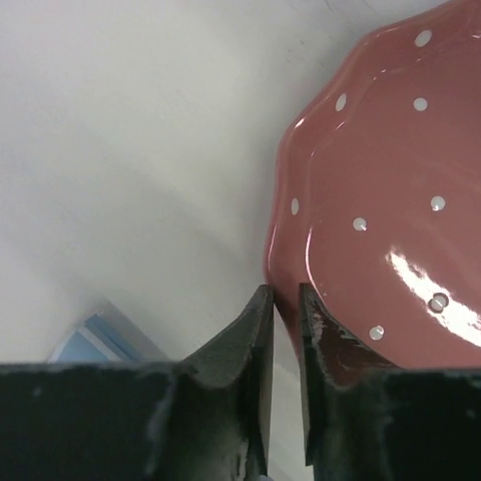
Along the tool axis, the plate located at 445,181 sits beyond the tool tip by 4.0 centimeters.
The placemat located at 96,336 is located 7.8 centimeters from the end effector's fingertips.
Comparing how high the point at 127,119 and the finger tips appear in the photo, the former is higher.
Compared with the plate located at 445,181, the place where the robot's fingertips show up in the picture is lower.
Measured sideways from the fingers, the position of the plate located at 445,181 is 6.6 centimeters to the right.
